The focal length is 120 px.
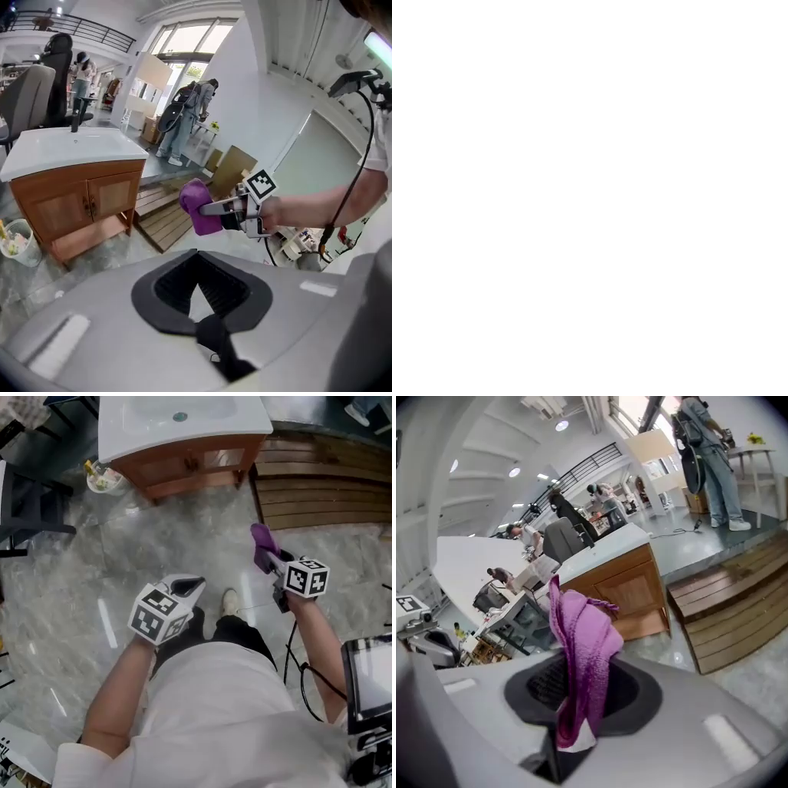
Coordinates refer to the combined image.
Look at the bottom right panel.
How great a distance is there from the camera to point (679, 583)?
90.0cm

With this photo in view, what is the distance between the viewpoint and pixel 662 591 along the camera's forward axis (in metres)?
0.56

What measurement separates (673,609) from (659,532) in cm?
139.4

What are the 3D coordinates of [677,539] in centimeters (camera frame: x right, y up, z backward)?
(112.2, 68.9, -125.4)

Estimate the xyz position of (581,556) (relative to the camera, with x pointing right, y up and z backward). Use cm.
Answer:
(-8.3, 27.0, -85.1)

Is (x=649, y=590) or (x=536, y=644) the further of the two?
(x=536, y=644)

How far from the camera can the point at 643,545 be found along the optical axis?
44.0 centimetres

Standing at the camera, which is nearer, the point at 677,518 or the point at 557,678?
the point at 557,678

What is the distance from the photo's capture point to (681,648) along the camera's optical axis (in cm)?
71.1

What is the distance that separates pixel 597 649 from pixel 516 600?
1378 mm

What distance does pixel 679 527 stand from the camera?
1443mm

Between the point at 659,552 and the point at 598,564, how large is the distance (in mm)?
1110

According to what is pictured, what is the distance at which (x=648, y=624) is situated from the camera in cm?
88.9

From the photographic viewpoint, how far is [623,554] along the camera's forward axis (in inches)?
18.91

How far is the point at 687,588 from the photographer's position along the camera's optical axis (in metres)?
0.82

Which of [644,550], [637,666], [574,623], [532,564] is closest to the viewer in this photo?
[637,666]

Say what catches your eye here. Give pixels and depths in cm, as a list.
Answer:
- cloth [581,649]: 8.9 cm

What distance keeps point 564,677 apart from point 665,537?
76.78 inches
